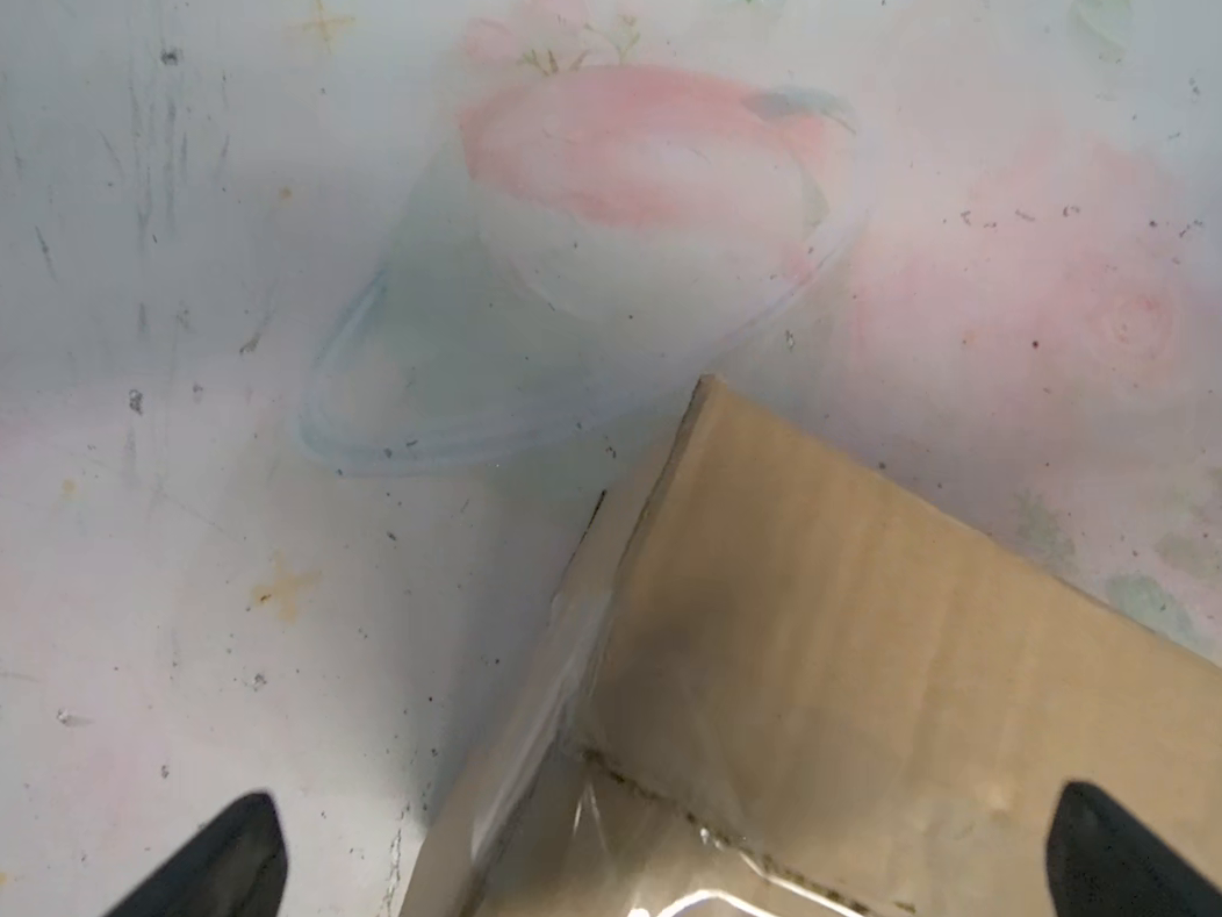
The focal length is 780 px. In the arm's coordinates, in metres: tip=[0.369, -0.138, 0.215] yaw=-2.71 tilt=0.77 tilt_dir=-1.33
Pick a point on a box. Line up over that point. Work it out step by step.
Box: pixel (747, 807)
Spot straight below the gripper: (614, 776)
Offset right in the picture: about 0.022 m
Offset up in the picture: about -0.005 m
Picture right, in the arm's axes = (cos(yaw), sin(yaw)) = (cos(-2.71), sin(-2.71)) = (-0.908, -0.418)
Picture up, in the arm's axes = (-sin(yaw), cos(yaw)) = (0.418, -0.908)
Move = offset right * picture right + offset up * picture up = 0.022 * (-0.908, -0.418) + (-0.005) * (0.418, -0.908) = (-0.022, -0.005) m
New position = tip + move = (0.369, -0.138) + (-0.022, -0.005) = (0.347, -0.143) m
Distance to move = sqrt((-0.022)^2 + (-0.005)^2) = 0.023 m
Already lined up (within 0.02 m)? 0.023 >= 0.02, so no
